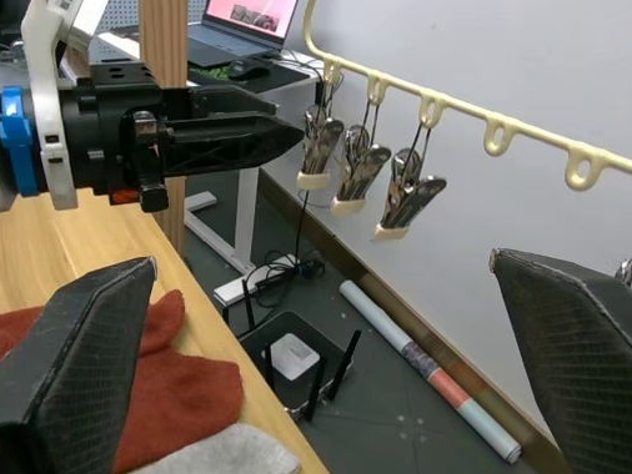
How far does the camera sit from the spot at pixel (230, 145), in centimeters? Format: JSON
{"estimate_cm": 23.3}
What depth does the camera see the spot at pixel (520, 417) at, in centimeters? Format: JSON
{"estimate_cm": 114.5}
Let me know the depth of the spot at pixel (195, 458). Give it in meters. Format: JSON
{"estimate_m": 0.336}
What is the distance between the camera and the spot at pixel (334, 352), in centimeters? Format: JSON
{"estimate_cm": 123.1}
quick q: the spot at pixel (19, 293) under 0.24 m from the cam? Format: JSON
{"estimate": false}
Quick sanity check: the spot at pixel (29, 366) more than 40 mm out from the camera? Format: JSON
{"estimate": true}
